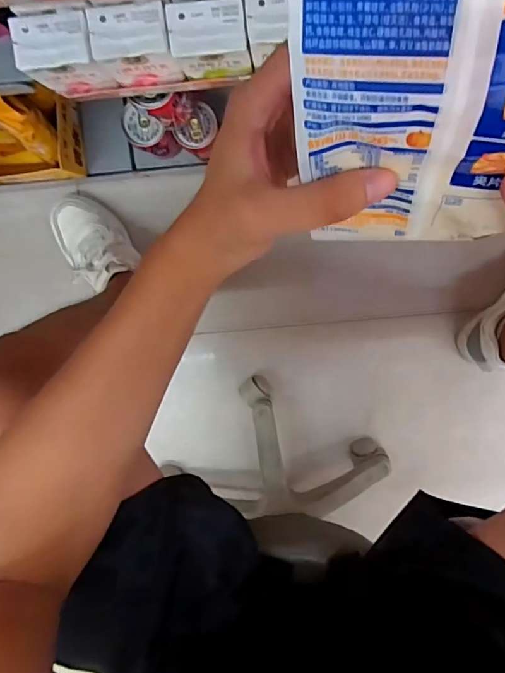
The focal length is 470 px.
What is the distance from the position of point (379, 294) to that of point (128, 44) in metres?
0.57

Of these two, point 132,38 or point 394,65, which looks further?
point 132,38

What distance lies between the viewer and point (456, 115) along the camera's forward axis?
160 millimetres

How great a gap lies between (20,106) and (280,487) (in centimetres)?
65.0

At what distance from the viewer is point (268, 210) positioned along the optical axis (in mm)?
214

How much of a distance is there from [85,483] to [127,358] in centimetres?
7.8

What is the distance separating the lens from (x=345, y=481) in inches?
32.48

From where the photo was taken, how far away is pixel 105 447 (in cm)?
29.2

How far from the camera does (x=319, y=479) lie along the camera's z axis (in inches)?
34.07

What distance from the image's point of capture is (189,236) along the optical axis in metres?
0.26

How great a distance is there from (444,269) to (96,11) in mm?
608

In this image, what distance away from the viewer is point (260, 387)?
0.84 meters

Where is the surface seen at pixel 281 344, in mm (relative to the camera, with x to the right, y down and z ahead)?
(56, 15, 890)

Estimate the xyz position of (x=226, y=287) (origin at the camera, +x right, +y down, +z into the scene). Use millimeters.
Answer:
(-45, -90, 882)

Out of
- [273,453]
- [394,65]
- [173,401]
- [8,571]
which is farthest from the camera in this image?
[173,401]

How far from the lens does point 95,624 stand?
0.35 m

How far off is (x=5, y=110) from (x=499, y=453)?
0.91 m

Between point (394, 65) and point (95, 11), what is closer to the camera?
point (394, 65)

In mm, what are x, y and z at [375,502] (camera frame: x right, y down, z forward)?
(233, 312, 891)

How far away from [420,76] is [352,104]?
0.02 metres

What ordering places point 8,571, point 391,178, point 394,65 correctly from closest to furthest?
1. point 394,65
2. point 391,178
3. point 8,571

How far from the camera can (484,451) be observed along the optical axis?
84.2cm

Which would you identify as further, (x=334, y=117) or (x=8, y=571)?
(x=8, y=571)
